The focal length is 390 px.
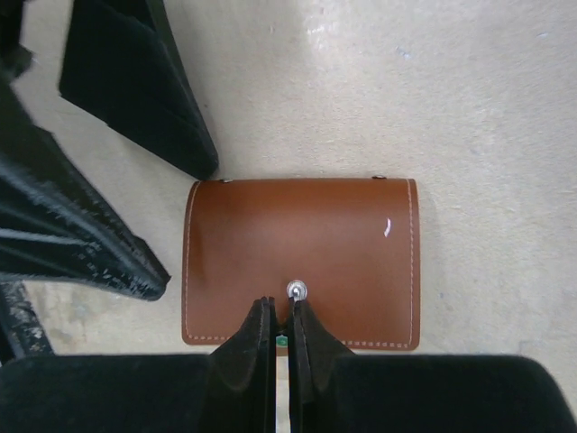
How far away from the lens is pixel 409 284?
16.5 centimetres

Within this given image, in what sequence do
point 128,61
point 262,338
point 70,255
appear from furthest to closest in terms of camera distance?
point 128,61 > point 70,255 > point 262,338

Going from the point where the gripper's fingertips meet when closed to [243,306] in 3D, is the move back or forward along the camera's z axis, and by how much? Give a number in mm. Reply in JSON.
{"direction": "forward", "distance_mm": 28}

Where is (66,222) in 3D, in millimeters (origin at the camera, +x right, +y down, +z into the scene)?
(-63, 2, 111)

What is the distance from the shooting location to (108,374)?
33 millimetres

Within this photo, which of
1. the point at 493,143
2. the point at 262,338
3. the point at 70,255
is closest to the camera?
the point at 262,338

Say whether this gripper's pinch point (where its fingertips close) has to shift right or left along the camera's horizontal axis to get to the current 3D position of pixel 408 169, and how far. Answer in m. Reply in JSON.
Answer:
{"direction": "right", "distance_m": 0.060}

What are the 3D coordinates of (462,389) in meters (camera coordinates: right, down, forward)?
(0.014, 0.014, 0.032)

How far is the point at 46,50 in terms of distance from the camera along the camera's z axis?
0.201 m

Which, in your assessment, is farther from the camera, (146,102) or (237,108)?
(237,108)

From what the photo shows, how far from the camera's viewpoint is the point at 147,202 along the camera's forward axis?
0.208 metres

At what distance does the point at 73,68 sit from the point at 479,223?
194 millimetres

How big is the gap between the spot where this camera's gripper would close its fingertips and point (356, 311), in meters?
0.038

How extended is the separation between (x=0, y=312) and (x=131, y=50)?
0.189 meters

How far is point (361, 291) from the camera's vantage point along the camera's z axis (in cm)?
16.7

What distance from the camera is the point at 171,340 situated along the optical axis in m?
0.222

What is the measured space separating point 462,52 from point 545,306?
0.419 ft

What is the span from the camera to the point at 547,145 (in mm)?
177

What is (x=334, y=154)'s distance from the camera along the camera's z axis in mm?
190

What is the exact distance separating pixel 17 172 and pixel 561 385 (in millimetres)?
247

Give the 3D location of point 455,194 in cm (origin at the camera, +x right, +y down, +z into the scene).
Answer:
(8.0, -1.0, 18.6)

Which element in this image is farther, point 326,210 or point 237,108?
point 237,108

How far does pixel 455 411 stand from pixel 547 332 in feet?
0.665

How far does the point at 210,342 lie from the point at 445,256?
0.393 ft

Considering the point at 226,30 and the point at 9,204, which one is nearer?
the point at 9,204

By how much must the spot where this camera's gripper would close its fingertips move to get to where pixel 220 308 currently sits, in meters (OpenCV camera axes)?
(-0.028, 0.004, 0.029)

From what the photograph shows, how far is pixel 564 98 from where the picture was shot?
0.172 m
